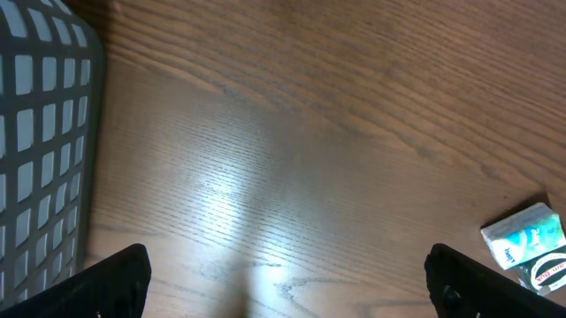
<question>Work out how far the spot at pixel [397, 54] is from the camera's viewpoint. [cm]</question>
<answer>28.8</answer>
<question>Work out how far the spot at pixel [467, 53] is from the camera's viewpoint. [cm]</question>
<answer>29.1</answer>
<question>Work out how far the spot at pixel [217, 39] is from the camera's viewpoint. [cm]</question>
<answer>27.4</answer>
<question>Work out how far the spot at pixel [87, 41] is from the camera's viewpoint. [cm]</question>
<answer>23.5</answer>
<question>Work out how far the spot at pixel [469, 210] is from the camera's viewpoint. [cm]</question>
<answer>34.8</answer>
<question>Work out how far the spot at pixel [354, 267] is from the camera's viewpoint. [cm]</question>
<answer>36.4</answer>
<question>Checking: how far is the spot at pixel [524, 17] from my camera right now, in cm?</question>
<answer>28.4</answer>
